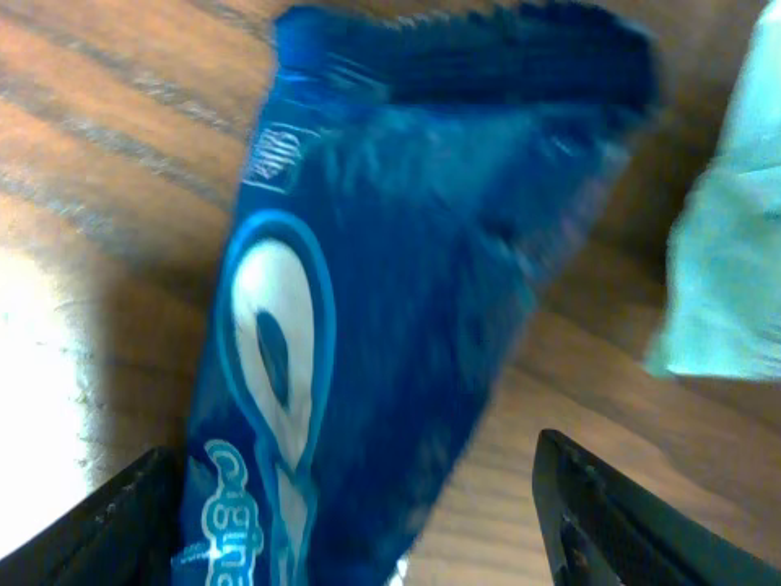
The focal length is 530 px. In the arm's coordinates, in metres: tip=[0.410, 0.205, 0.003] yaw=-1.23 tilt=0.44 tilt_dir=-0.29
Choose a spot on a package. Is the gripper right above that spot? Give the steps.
Package: at (767, 246)
Spot straight below the gripper: (340, 484)
Error right in the picture ≈ 0.075 m
Error up in the picture ≈ 0.043 m
Picture right, in the arm's axes = (cos(yaw), sin(yaw)) = (cos(-1.23), sin(-1.23)) = (0.334, -0.942)
Picture up, in the arm's axes = (-sin(yaw), cos(yaw)) = (0.942, 0.334)
Move = error right × picture right + error up × picture up = 0.075 × (0.334, -0.942) + 0.043 × (0.942, 0.334) = (0.066, -0.056) m
Goal = tip + move = (0.410, 0.205) + (0.066, -0.056) = (0.476, 0.149) m
Distance to move = √(0.066² + (-0.056)²) = 0.087 m
Lined up (within 0.02 m)? 0.087 ≥ 0.02, so no
